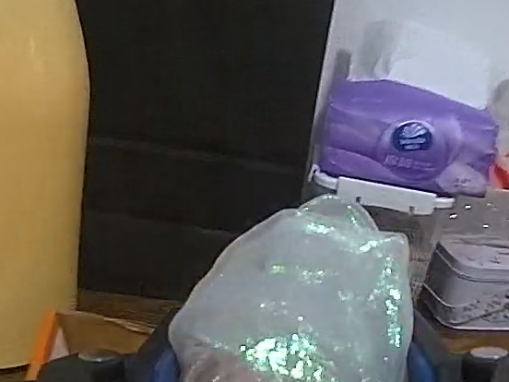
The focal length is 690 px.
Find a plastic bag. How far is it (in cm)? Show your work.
Pixel: (292, 340)
Edge pixels: (179, 359), (407, 351)
Apparent size = √((407 - 179)² + (359 - 351)²) = 228 px
Real size ≈ 4.2 cm
Distance from the camera = focal length · real size / apparent size = 690 · 4.2 / 228 = 12.7 cm
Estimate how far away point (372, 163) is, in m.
0.535
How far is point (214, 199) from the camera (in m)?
0.545
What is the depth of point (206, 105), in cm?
52.8
